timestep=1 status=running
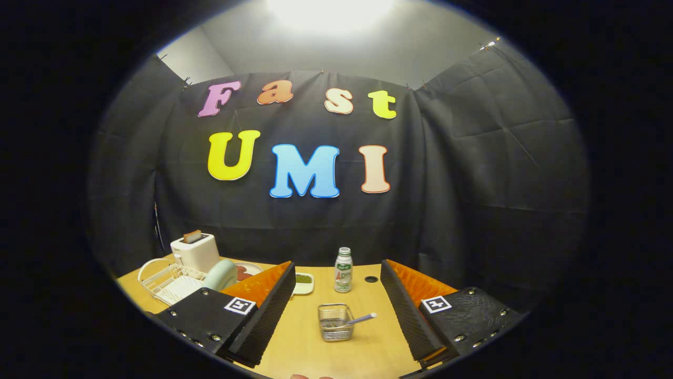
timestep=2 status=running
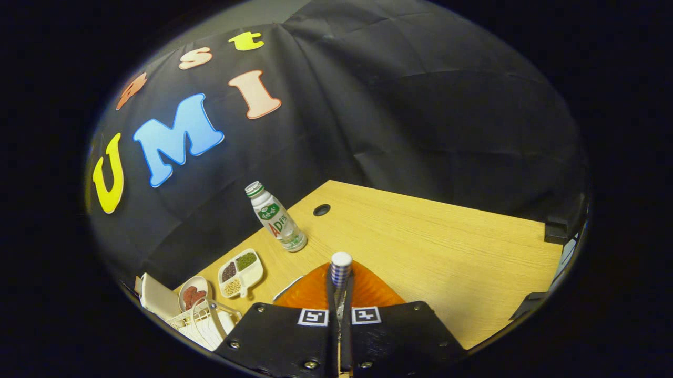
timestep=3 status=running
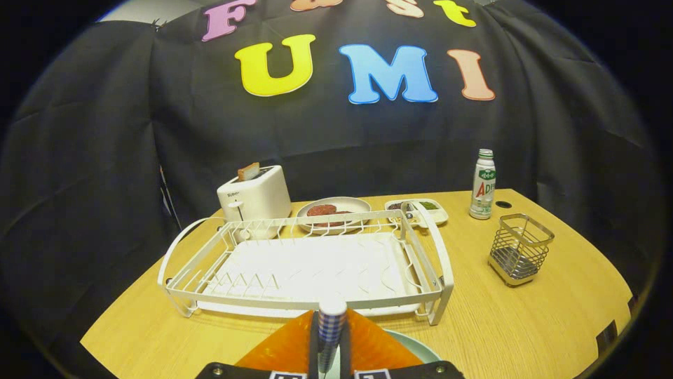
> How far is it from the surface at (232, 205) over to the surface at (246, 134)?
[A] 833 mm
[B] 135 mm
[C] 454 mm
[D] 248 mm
C
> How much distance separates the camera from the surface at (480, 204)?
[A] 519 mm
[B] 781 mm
A
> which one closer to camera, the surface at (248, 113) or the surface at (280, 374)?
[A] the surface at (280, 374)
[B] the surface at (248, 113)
A
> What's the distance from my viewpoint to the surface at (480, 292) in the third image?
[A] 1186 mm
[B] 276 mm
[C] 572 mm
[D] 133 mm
B
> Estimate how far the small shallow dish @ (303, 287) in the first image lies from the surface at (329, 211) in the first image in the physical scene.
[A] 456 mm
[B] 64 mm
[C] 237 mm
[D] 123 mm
A
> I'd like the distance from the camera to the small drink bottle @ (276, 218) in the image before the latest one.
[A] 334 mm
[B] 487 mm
A
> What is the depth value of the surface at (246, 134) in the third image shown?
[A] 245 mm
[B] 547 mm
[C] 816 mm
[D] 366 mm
C
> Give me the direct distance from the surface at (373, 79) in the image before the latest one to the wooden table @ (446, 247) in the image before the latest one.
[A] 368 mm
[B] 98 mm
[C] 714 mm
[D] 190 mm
C
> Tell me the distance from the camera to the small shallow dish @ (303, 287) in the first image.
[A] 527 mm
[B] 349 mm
A
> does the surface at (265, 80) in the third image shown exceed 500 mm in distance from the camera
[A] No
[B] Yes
B
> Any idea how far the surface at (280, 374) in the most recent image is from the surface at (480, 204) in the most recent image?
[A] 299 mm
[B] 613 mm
B
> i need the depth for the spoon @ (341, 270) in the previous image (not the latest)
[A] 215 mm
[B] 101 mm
B
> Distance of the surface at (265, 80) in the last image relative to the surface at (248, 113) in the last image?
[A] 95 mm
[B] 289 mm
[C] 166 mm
C
